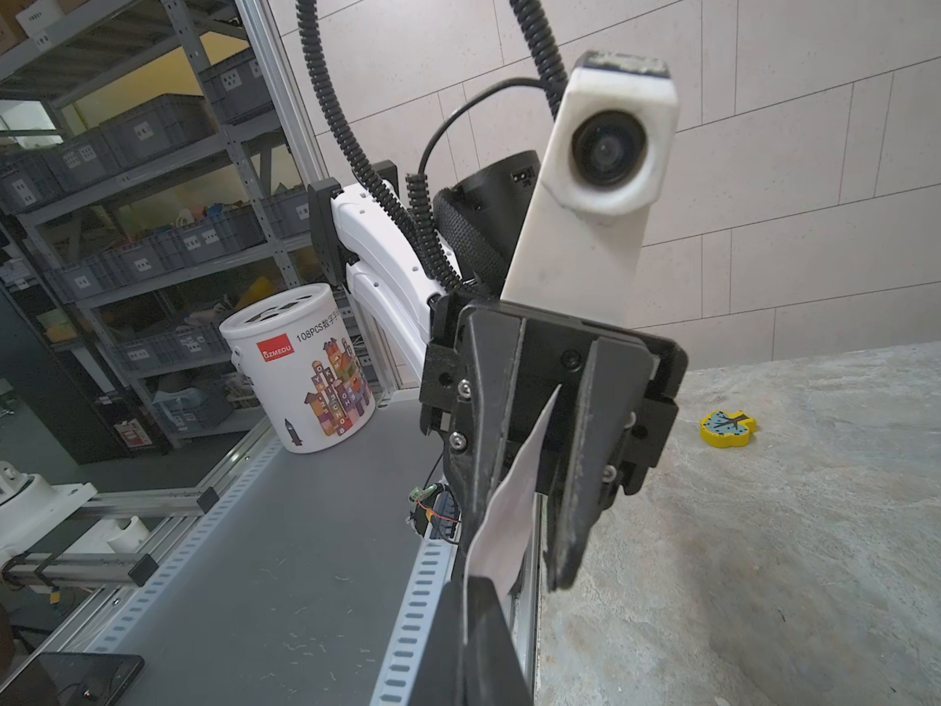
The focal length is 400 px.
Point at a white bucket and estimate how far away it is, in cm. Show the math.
Position in the image: (289, 340)
Endpoints: (269, 296), (330, 446)
Size in pixels = √((330 − 269)² + (446 − 296)²) = 162 px
True size ≈ 26.6 cm
Depth = focal length × true size ÷ size in pixels = 400 × 26.6 ÷ 162 = 65.7 cm
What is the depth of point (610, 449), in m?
0.126
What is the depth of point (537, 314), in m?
0.154
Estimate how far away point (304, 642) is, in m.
0.406
